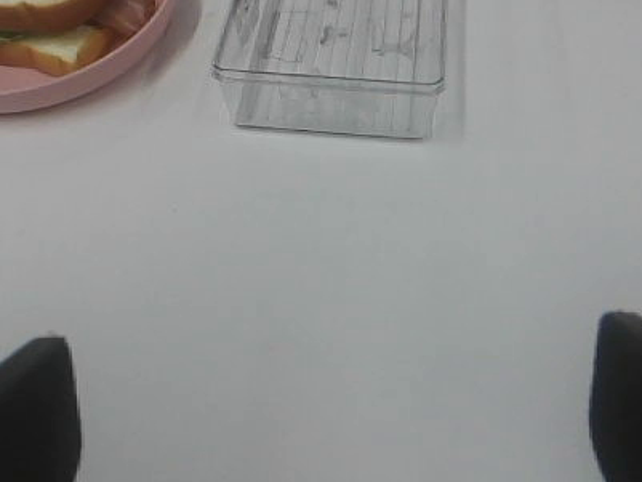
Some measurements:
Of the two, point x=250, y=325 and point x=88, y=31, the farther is point x=88, y=31.
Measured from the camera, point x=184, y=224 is 441 mm away.
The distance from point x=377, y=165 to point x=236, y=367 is 147 mm.
